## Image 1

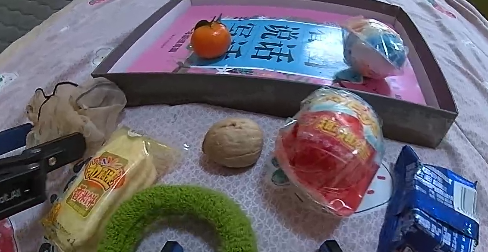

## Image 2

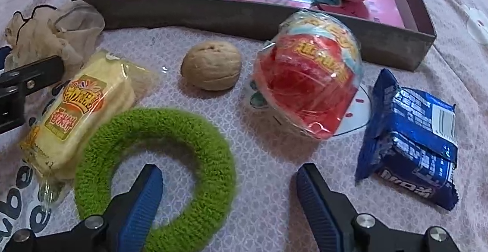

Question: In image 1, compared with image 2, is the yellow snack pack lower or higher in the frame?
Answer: lower

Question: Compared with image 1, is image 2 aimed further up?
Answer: no

